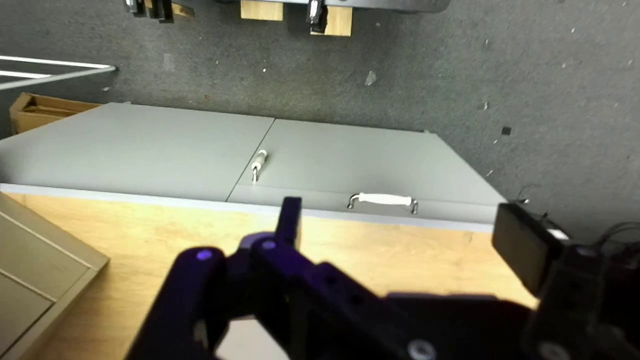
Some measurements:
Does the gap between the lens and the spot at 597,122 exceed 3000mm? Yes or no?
No.
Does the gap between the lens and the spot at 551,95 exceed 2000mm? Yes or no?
No.
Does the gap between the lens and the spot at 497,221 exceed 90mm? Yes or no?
Yes.
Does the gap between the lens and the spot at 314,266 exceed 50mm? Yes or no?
Yes.
